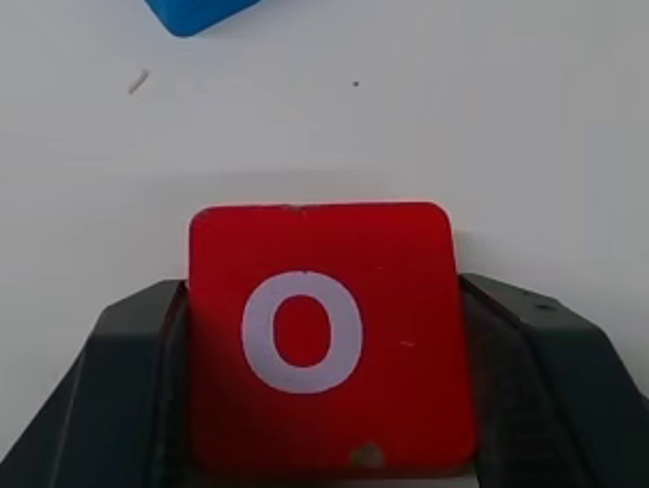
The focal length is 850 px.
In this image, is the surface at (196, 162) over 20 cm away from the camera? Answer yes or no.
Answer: no
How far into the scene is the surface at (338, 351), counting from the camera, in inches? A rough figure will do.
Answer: Its depth is about 4 in.
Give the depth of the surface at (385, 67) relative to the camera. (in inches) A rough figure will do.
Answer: Maybe 5 in.
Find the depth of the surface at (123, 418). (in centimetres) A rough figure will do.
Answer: Roughly 7 cm from the viewpoint.
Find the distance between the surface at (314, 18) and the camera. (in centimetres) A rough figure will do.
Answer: Roughly 13 cm from the viewpoint.
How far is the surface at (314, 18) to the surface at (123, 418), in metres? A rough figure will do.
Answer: Best guess: 0.08 m.
